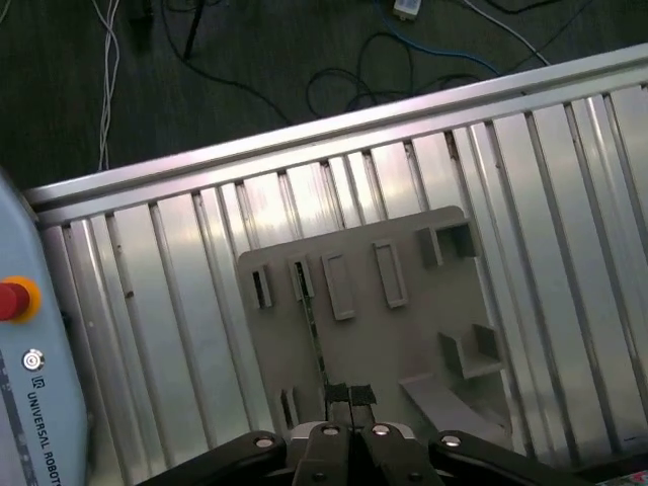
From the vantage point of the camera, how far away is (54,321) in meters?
0.316

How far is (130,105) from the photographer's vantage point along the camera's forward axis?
119.7cm

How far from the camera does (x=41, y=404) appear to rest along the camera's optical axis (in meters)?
0.311

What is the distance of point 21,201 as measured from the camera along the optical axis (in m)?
0.326

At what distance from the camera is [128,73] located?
1200 mm

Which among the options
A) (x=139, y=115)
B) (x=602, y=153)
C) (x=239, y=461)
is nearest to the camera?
(x=239, y=461)

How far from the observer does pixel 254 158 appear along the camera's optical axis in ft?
1.224

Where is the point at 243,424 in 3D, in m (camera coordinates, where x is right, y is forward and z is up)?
(-0.070, 0.357, -0.157)

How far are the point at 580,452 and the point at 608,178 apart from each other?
25.7 cm

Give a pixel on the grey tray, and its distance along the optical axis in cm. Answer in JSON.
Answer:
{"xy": [405, 354], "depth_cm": 35.6}

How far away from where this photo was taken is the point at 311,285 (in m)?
0.333

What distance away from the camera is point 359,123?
36.8 cm

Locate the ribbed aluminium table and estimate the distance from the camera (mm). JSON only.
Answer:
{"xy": [567, 203], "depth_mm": 375}

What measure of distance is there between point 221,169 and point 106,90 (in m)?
1.083

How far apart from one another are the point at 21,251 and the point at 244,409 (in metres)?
0.224

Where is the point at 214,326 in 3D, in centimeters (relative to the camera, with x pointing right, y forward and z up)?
(-9.7, 35.9, -6.9)

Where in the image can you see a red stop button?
[12, 300]

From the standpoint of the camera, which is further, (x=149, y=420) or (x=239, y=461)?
(x=149, y=420)

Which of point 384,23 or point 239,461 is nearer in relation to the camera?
point 239,461

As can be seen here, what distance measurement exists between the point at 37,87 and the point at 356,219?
1.302m
